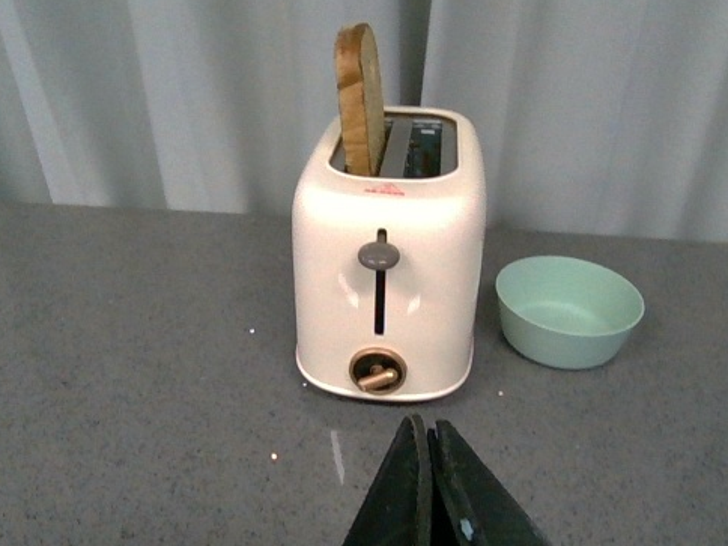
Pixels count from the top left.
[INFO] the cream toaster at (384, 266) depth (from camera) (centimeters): 34
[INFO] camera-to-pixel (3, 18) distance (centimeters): 62
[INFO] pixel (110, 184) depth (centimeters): 75
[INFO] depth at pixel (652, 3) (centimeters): 56
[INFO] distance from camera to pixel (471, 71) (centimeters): 62
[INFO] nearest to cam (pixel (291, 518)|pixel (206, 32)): pixel (291, 518)
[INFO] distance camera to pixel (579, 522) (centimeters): 35
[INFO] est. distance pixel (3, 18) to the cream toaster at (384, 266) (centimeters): 53
